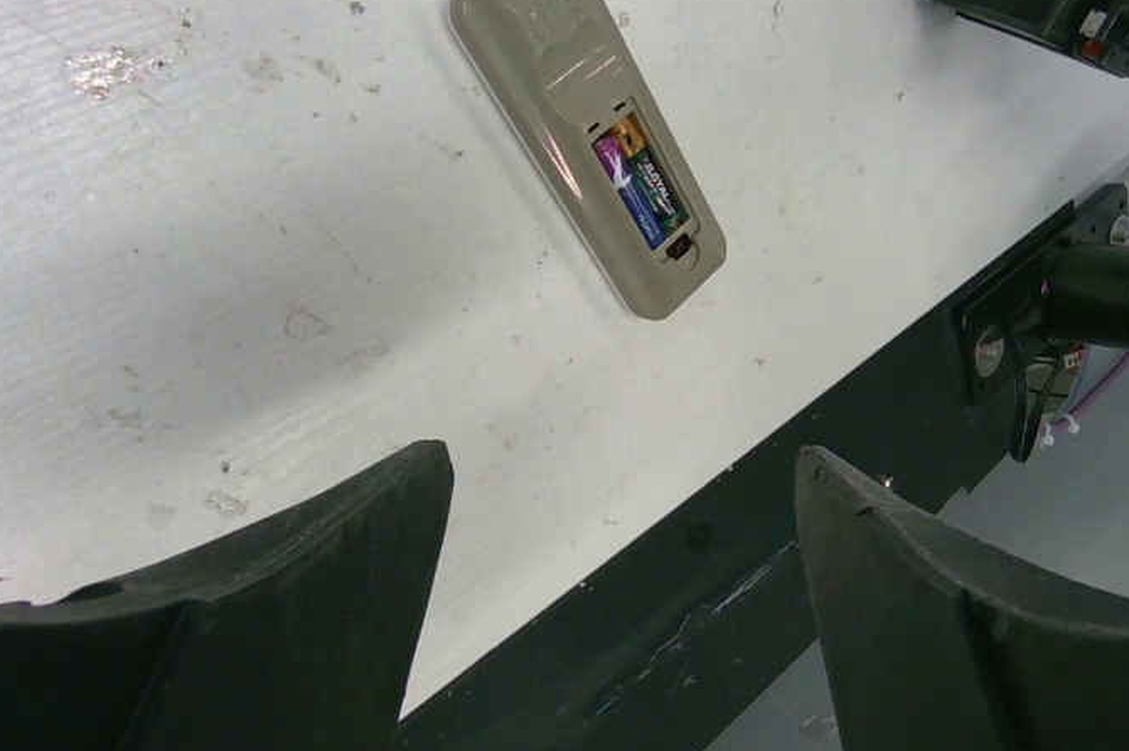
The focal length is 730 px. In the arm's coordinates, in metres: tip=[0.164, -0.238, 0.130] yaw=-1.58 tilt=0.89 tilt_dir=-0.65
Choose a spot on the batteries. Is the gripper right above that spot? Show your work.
Batteries: pixel (641, 174)
Spot straight below the gripper: (420, 361)
Offset right in the image ≈ 0.075 m
Offset up in the image ≈ 0.064 m
Image right, in the arm's axes = (cos(yaw), sin(yaw)) = (cos(-1.58), sin(-1.58)) = (-0.009, -1.000)
Image up, in the arm's axes = (-sin(yaw), cos(yaw)) = (1.000, -0.009)
Move = offset right × image right + offset up × image up = 0.075 × (-0.009, -1.000) + 0.064 × (1.000, -0.009) = (0.063, -0.076) m
Target = tip + move = (0.164, -0.238) + (0.063, -0.076) = (0.227, -0.314) m
Length of the move = √(0.063² + (-0.076)²) = 0.099 m
Lined up (within 0.02 m)? 0.099 ≥ 0.02, so no
